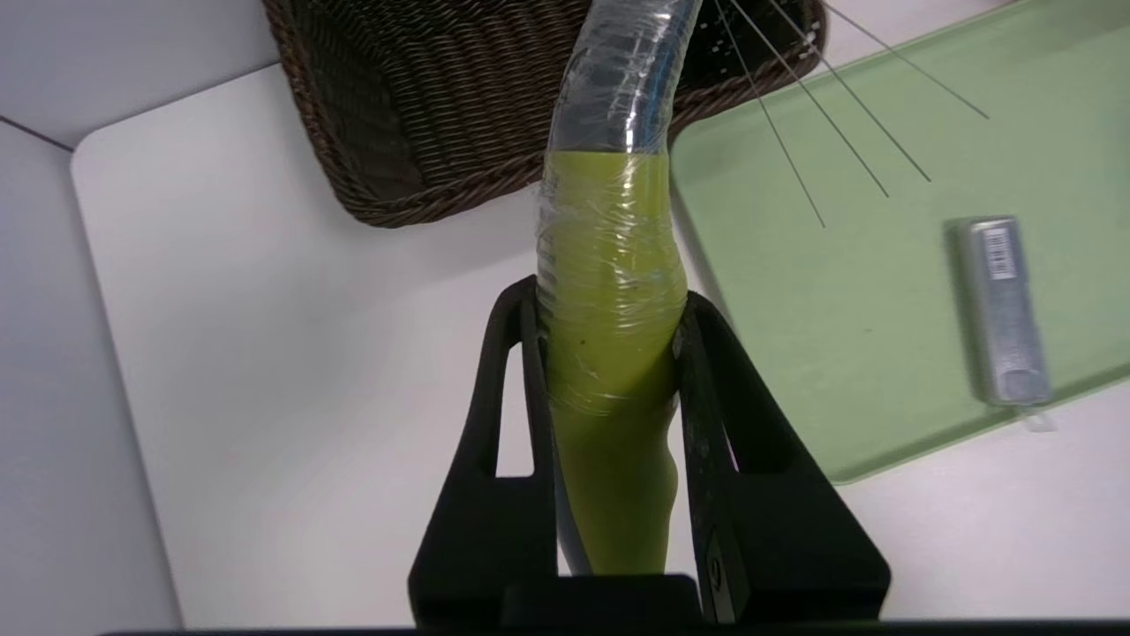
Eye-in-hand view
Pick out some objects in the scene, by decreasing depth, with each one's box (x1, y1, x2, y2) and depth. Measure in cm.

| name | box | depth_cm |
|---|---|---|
| brown wicker basket | [263, 0, 826, 227] | 42.2 |
| green tray | [673, 0, 1130, 482] | 39.0 |
| gray rectangular device | [959, 216, 1052, 406] | 36.5 |

